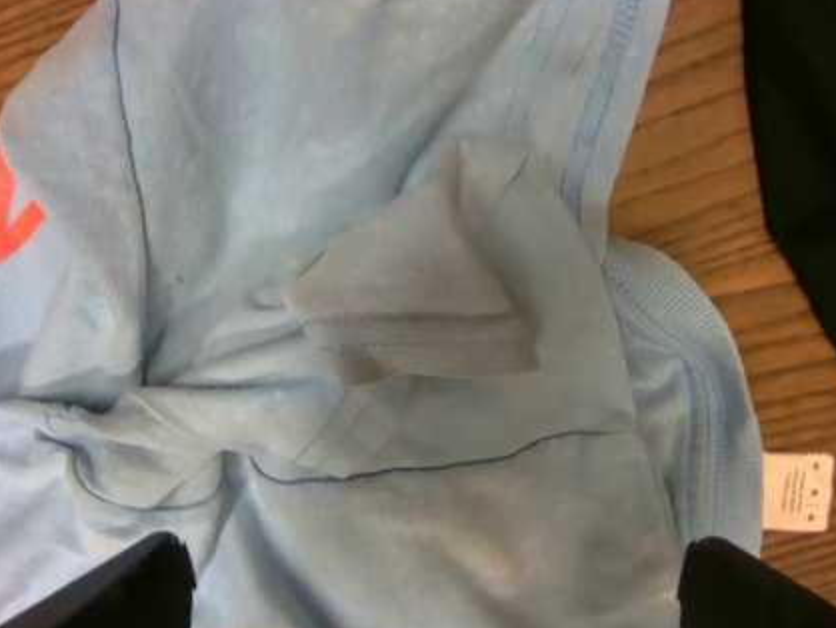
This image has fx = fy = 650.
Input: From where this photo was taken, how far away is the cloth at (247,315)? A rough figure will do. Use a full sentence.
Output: Measured from the camera, the cloth at (247,315) is 19cm away.
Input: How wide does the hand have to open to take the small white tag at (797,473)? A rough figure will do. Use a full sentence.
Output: Measured across, the small white tag at (797,473) comes to 2cm.
